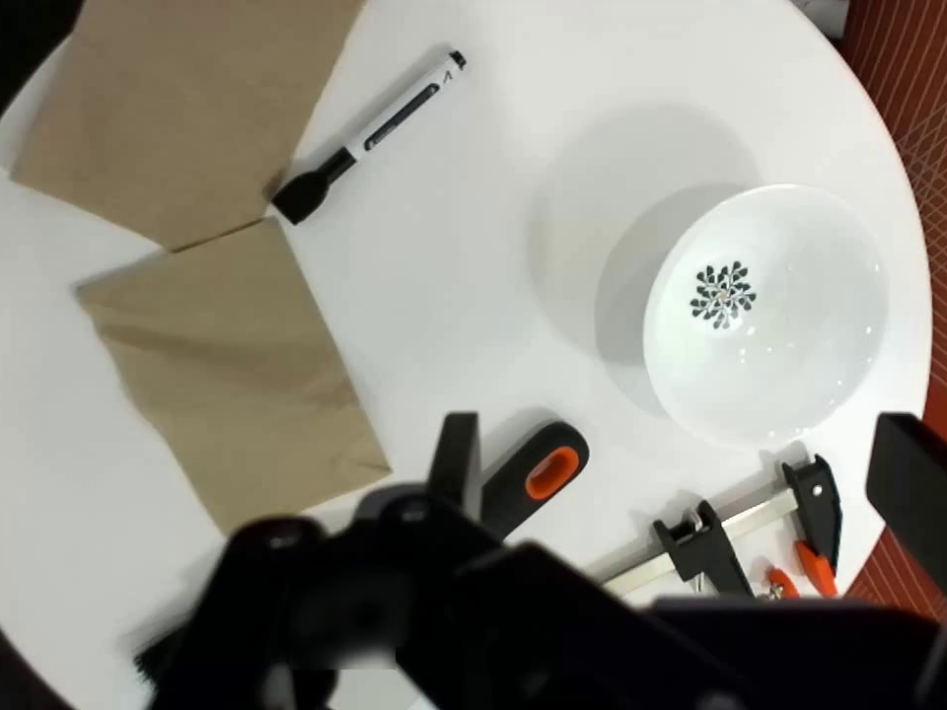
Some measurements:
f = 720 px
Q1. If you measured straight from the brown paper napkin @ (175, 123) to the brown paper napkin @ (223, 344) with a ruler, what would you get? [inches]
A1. 4.4

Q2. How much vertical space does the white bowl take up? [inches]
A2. 2.2

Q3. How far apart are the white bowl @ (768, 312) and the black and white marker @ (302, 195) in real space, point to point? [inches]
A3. 11.2

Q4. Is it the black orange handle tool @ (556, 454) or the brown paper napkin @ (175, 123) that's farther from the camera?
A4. black orange handle tool

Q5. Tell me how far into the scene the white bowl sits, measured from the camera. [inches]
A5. 17.9

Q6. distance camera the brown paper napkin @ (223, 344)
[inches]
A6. 15.1

